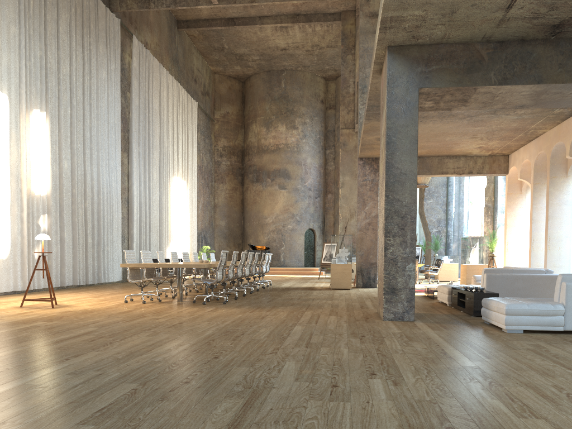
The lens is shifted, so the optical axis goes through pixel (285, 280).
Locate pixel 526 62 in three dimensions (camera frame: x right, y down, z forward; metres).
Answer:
(3.26, -2.96, 6.65)

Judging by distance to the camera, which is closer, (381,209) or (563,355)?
(563,355)

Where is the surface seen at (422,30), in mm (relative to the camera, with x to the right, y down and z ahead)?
(1765, -3250, 6371)

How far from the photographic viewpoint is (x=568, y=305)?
5.83 metres

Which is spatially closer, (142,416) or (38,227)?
(142,416)

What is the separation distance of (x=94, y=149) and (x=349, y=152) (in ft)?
35.9

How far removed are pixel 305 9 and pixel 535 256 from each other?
596 inches

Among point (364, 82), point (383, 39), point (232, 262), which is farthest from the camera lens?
point (364, 82)

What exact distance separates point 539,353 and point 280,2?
14322 millimetres

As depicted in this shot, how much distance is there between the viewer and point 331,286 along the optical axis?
1385 centimetres

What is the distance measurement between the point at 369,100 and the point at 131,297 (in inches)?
236

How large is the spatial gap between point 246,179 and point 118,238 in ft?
47.7

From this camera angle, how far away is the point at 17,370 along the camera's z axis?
384 cm

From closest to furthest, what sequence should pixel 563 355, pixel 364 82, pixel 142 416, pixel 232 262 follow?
pixel 142 416, pixel 563 355, pixel 232 262, pixel 364 82

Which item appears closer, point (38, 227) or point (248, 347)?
point (248, 347)

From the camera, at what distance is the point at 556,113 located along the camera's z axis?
9.97m

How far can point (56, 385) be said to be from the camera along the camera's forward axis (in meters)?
3.38

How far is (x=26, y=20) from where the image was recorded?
37.5ft

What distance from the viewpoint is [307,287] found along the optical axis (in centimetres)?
1454

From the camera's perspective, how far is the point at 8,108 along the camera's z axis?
35.5 feet

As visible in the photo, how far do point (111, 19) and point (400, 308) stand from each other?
14.2 m

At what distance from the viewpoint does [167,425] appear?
259cm

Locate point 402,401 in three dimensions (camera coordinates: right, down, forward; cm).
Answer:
(73, 75, 307)
